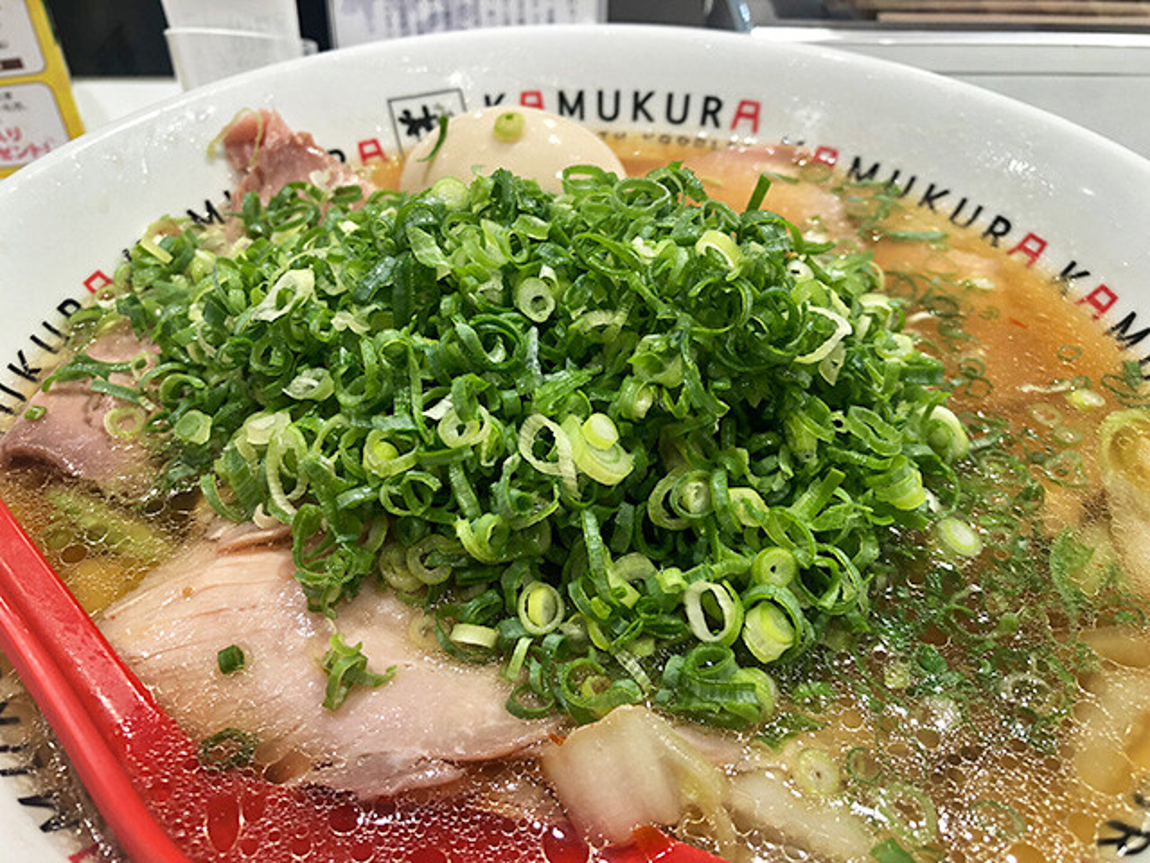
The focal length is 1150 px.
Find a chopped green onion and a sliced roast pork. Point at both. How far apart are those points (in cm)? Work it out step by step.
Chopped green onion: pixel (347, 671), depth ≈ 15.7 cm
Sliced roast pork: pixel (295, 678), depth ≈ 16.0 cm
Gap in the image plane ≈ 0.8 cm
Depth gap = 16.0 - 15.7 = 0.3 cm
Straight-line distance = √(gap in the image plane² + depth gap²) = √(0.8² + 0.3²) = 0.9 cm
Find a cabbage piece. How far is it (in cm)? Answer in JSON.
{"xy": [635, 777], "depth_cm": 15.0}
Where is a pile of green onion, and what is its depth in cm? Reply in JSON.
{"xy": [554, 425], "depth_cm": 16.0}
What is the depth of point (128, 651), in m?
0.160
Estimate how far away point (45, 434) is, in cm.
19.1
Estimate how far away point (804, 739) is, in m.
0.159
